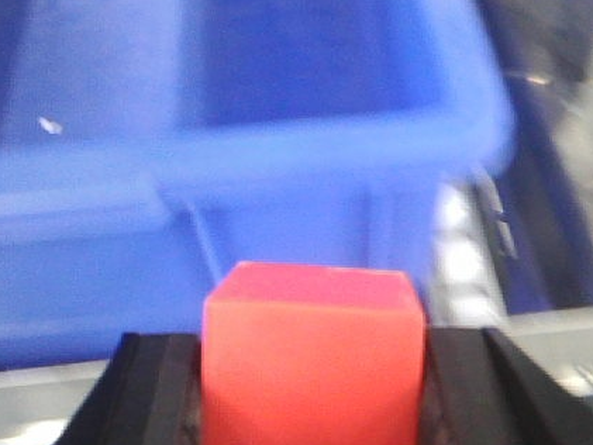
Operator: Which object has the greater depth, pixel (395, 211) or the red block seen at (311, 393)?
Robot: pixel (395, 211)
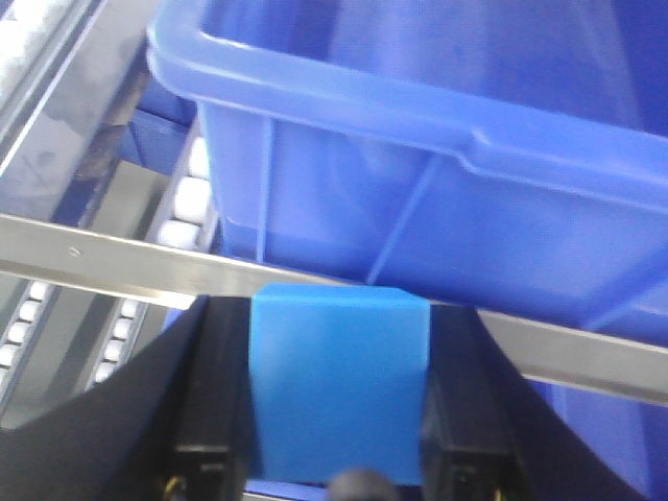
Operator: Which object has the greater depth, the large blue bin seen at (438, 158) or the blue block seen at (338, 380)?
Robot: the large blue bin
